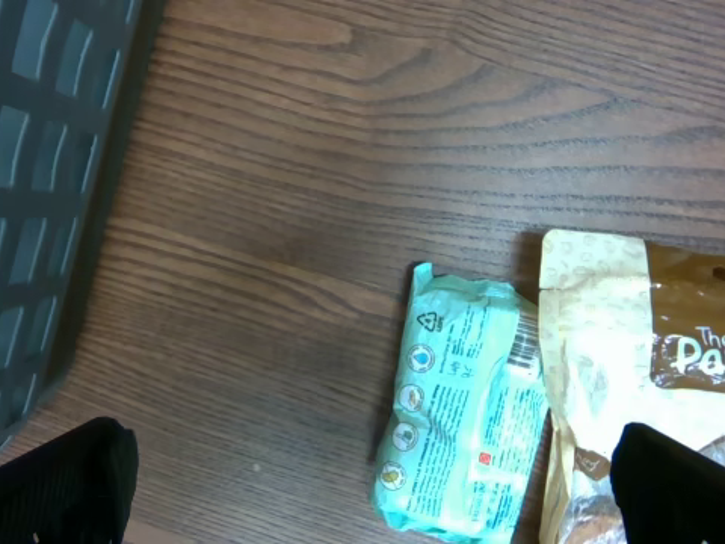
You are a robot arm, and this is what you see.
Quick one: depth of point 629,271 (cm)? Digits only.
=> 20.5
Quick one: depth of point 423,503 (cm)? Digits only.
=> 22.4
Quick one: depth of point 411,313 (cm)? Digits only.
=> 23.5
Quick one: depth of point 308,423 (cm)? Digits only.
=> 25.9
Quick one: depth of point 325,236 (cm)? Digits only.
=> 25.1
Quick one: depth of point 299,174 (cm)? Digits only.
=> 24.9
